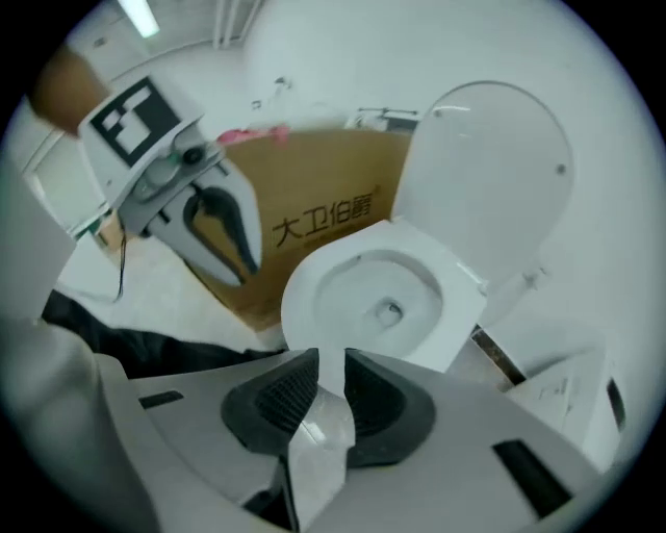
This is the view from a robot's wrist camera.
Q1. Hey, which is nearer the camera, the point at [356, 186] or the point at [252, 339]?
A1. the point at [356, 186]

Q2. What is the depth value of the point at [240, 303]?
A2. approx. 442 mm

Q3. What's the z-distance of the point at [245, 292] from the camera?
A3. approx. 426 mm

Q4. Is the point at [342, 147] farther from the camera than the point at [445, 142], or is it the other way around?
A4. the point at [342, 147]

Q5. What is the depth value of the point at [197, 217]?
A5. approx. 242 mm

